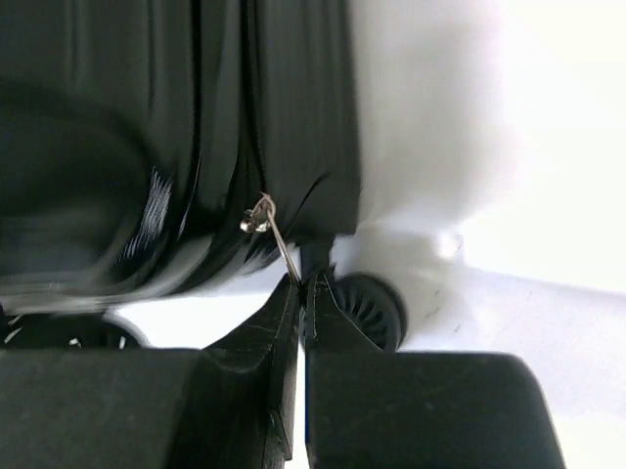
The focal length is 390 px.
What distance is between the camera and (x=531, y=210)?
0.605 ft

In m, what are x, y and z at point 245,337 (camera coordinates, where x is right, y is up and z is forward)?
(-0.017, -0.022, 0.080)

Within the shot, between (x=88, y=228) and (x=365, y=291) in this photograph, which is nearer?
(x=88, y=228)

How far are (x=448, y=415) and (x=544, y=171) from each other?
18.8 cm

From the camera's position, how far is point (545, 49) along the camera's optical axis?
0.600 ft

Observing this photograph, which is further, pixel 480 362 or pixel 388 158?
pixel 388 158

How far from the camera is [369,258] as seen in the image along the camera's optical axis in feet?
0.77

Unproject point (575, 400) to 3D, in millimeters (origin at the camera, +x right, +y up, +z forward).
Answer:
(120, -79, 178)

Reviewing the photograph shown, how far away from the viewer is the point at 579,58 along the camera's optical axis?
6.89 inches

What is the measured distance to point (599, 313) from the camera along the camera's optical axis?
173mm

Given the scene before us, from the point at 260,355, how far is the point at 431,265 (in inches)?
6.32

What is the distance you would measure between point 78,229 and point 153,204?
27 mm

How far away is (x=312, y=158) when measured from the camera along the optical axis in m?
0.18

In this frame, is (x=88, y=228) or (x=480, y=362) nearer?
(x=480, y=362)

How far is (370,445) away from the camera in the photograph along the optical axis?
0.086ft

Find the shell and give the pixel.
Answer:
(196,117)

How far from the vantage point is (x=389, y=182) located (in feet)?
0.74

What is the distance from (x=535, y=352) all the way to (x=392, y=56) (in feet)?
0.60
